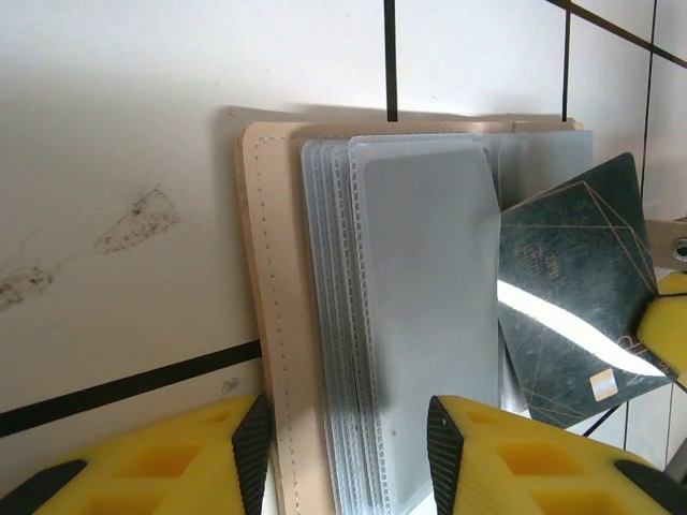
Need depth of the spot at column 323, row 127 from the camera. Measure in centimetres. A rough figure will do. 10 cm
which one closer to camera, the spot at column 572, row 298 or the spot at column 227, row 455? the spot at column 227, row 455
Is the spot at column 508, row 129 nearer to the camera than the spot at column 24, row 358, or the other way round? the spot at column 24, row 358
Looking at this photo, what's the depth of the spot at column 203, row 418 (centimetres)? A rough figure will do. 8 cm
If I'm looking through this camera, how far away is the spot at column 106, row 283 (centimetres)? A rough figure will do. 7 cm
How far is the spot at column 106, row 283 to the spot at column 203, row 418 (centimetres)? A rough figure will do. 3 cm
